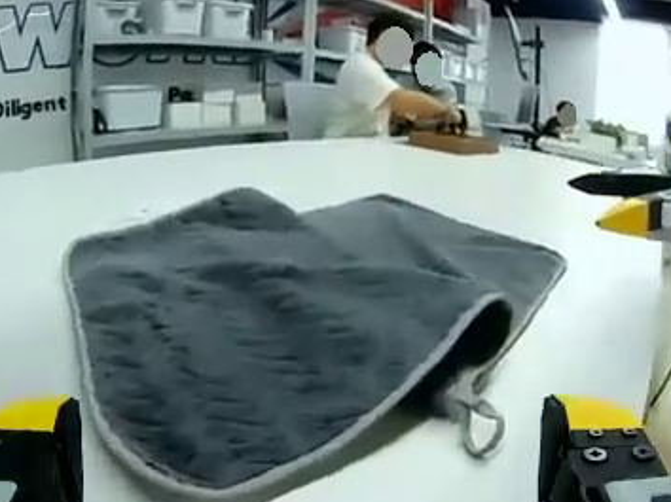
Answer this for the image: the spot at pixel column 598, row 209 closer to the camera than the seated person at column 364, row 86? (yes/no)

yes

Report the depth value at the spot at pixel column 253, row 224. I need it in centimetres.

Depth: 41.8 centimetres.

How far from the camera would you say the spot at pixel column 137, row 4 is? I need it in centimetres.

177.3 centimetres, roughly.

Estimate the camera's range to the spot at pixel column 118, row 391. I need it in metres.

It's 0.194 metres away.

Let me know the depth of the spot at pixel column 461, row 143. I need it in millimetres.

That's 1385 millimetres.

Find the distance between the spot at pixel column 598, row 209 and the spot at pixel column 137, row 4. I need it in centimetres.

roughly 238.7 centimetres

